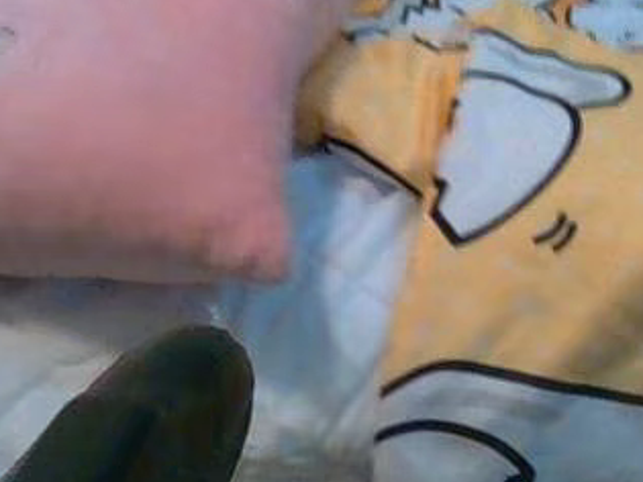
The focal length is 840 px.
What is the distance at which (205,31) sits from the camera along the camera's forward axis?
17.72 inches

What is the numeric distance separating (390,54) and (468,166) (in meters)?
0.171

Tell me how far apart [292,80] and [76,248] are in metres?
0.150

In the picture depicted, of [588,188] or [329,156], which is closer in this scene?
[588,188]

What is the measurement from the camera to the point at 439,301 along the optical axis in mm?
420

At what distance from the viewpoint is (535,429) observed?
39.5 cm

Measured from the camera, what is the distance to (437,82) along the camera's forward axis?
539mm

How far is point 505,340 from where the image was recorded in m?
0.402

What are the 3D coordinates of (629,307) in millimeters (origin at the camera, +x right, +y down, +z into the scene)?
(150, 32, 389)

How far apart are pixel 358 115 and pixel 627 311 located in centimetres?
21.4

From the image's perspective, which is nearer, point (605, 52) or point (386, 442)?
point (386, 442)

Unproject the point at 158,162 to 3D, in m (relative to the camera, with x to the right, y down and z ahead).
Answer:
(-0.073, -0.035, 0.397)

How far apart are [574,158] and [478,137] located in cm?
5.7

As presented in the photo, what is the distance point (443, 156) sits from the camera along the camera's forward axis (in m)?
0.464

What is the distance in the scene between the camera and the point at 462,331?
1.342 ft

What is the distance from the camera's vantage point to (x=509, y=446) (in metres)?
0.396

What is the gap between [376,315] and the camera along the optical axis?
1.435ft

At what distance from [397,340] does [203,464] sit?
33.8cm

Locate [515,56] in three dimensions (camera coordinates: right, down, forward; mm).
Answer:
(117, -112, 502)

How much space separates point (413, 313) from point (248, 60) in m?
0.156

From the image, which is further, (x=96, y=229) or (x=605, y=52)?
(x=605, y=52)
